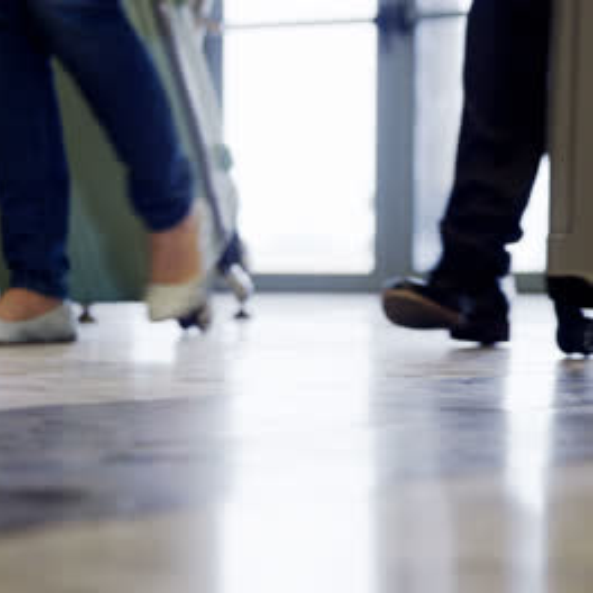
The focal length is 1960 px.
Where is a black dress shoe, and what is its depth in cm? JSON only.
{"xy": [448, 311], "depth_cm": 326.9}
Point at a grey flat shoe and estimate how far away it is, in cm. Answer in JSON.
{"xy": [14, 331], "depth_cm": 338.8}
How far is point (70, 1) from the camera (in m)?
3.24
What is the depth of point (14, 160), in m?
3.37
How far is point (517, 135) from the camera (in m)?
3.19
